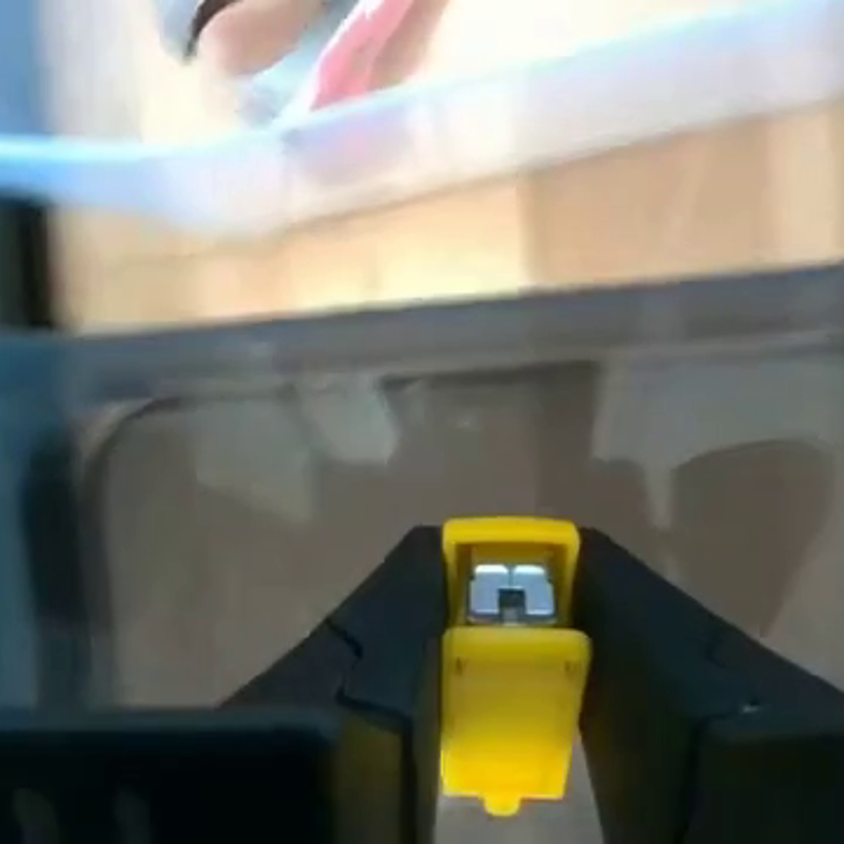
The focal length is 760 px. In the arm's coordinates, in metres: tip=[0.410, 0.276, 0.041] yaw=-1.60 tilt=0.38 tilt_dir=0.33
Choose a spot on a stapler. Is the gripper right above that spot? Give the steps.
Stapler: at (509, 669)
Spot straight below the gripper: (499, 562)
Offset right in the picture ≈ 0.002 m
Offset up in the picture ≈ -0.006 m
Picture right, in the arm's axes = (cos(yaw), sin(yaw)) = (cos(-1.60), sin(-1.60)) = (-0.029, -1.000)
Picture up, in the arm's axes = (-sin(yaw), cos(yaw)) = (1.000, -0.029)
Move = offset right × picture right + offset up × picture up = 0.002 × (-0.029, -1.000) + (-0.006) × (1.000, -0.029) = (-0.006, -0.002) m
New position = tip + move = (0.410, 0.276) + (-0.006, -0.002) = (0.404, 0.274) m
Length of the move = √((-0.006)² + (-0.002)²) = 0.006 m
Lined up (within 0.02 m)? 0.006 < 0.02, so yes
